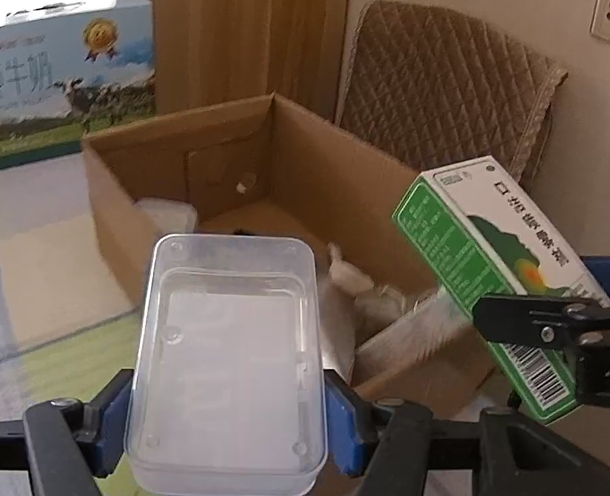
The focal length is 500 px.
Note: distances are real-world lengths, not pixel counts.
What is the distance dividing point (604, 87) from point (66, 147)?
0.769 metres

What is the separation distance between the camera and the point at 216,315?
0.481ft

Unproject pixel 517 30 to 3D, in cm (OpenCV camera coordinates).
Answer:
(34.5, -34.1, 70.6)

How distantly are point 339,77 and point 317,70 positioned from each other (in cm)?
6.6

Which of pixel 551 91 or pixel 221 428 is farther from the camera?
pixel 551 91

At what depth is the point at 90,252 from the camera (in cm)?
47.8

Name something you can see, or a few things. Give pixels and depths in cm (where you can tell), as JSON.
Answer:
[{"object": "clear plastic box", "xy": [228, 367]}, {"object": "open cardboard box", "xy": [172, 153], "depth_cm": 46.1}, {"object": "blue-green carton", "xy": [56, 86], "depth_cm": 56.6}]

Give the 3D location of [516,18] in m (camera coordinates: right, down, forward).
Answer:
(0.344, -0.359, 0.699)

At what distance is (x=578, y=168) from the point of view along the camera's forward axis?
711mm

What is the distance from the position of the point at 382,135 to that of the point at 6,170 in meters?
0.625

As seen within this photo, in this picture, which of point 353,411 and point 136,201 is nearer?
point 353,411

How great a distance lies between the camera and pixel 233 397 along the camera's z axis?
12.9 centimetres

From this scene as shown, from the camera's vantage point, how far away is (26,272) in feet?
1.445

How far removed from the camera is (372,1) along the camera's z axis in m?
0.906

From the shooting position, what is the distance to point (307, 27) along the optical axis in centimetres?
92.6

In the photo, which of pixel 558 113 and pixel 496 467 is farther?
pixel 558 113

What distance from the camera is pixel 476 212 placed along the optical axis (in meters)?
0.195

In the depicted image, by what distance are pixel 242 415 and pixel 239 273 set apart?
4.6cm
